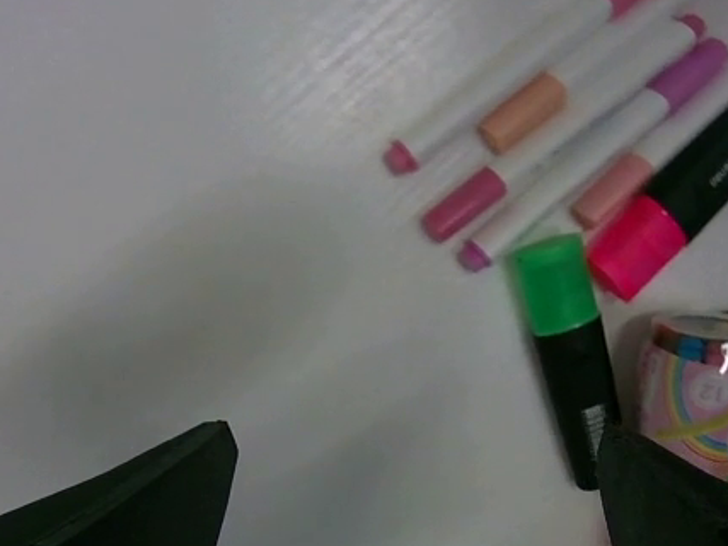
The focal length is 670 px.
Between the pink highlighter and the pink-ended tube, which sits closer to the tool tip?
pink-ended tube
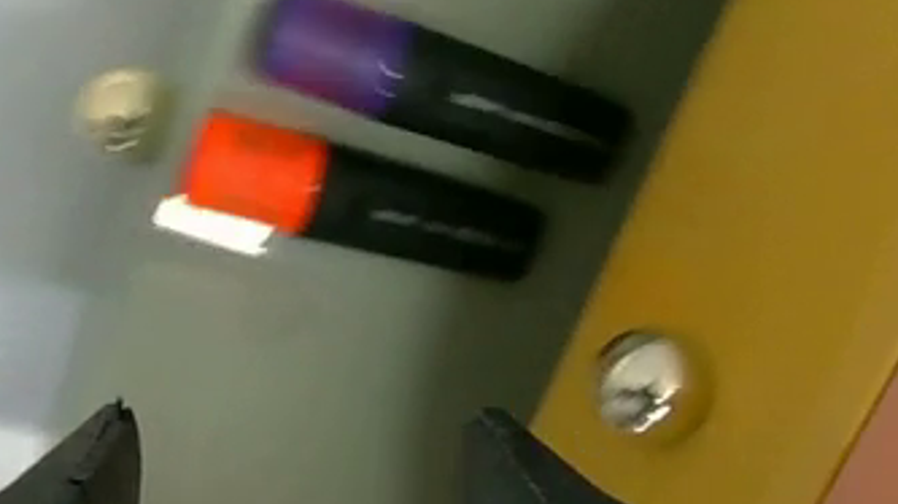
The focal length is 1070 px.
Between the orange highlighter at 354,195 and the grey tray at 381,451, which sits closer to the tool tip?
orange highlighter
